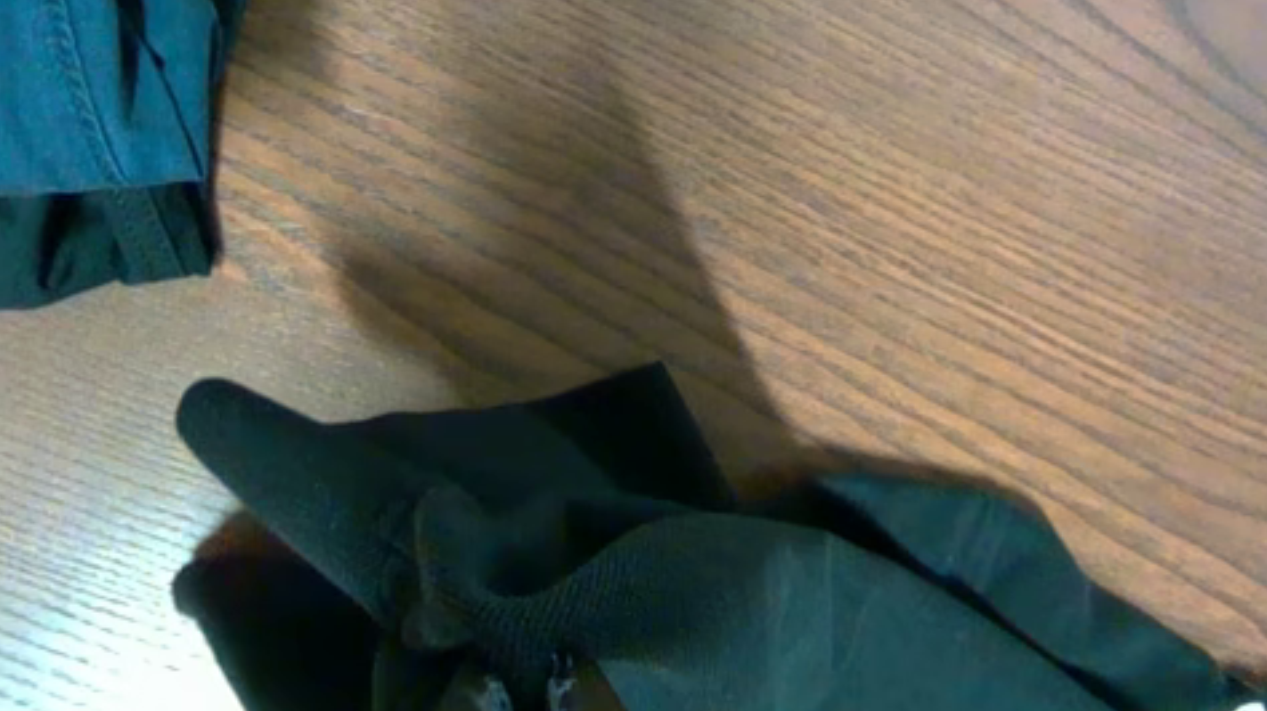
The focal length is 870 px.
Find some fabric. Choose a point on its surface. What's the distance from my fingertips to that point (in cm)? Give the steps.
Where the fingertips would meet: pixel (522, 690), depth ~ 9.5 cm
Fabric: pixel (864, 653), depth ~ 31.0 cm
Forward = object depth - fingertip depth = 31.0 - 9.5 = 21.5 cm
Right of the fingertips ~ 12.0 cm
Down from the fingertips ~ 6.3 cm
Distance = sqrt(forward**2 + right**2 + down**2) = sqrt(21.5**2 + 12.0**2 + 6.3**2) = 25.4 cm
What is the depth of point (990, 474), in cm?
33.3
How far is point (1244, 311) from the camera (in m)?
0.353
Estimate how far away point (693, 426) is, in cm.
30.7
